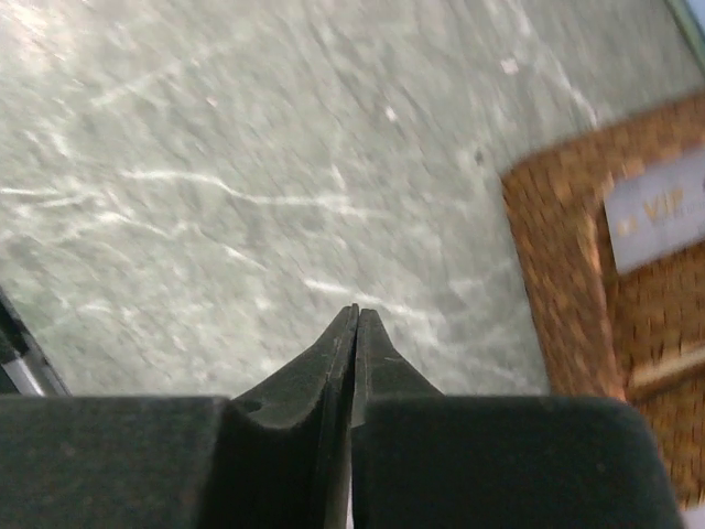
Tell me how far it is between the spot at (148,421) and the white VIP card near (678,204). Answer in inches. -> ~13 in
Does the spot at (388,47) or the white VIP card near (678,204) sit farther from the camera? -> the white VIP card near (678,204)
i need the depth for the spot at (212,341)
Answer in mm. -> ~263 mm
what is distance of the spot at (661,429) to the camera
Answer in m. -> ~0.29 m
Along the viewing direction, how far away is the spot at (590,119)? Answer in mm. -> ~258 mm
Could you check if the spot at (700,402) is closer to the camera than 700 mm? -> yes
